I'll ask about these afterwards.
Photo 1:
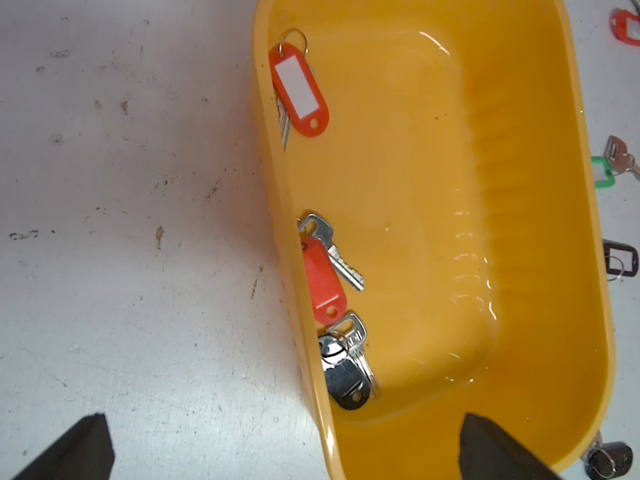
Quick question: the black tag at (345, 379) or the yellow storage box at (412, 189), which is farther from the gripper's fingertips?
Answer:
The yellow storage box.
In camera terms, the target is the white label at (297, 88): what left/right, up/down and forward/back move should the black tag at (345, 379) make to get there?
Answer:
2.8 centimetres to the left, then 15.3 centimetres up, then 0.8 centimetres back.
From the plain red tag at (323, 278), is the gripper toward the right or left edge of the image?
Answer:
Left.
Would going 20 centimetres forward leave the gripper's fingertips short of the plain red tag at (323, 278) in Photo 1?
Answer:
No.
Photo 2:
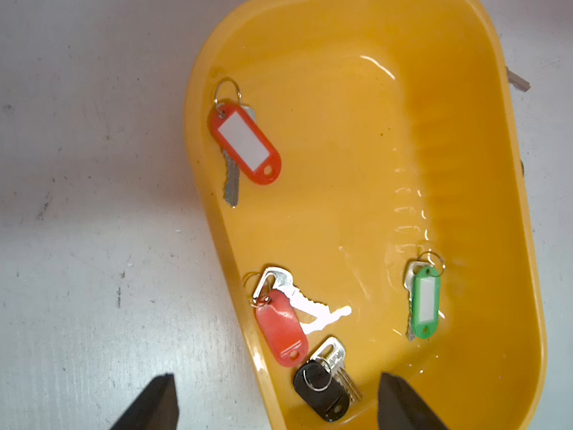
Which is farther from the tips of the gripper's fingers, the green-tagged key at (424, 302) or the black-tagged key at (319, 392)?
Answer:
The green-tagged key.
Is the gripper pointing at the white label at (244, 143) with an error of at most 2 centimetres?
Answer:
No.
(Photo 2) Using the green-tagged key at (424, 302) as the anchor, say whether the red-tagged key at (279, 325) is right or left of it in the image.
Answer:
Left.
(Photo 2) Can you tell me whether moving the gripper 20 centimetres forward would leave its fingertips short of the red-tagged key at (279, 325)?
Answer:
No.
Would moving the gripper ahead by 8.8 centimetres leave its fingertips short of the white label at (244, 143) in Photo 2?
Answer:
Yes.
